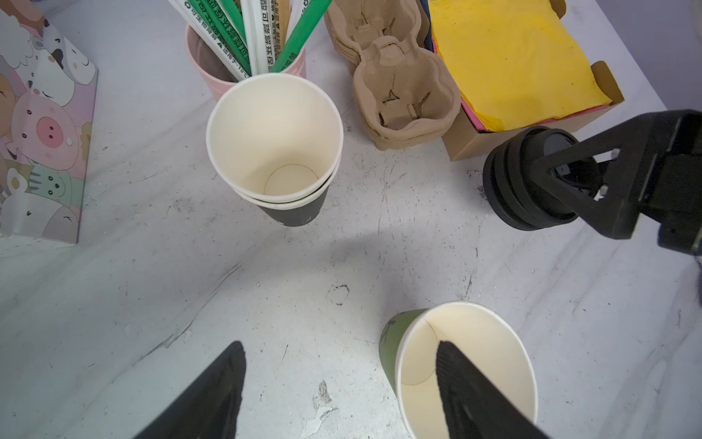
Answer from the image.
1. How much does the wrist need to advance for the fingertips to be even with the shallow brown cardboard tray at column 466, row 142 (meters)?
0.224 m
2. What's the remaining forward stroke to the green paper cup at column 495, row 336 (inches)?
2.2 in
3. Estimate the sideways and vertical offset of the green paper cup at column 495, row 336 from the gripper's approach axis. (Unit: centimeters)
10.4 cm right, 5.8 cm down
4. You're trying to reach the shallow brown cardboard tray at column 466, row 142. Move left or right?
right
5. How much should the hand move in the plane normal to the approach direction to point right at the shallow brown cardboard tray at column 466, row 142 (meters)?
0.139 m right, 0.031 m up
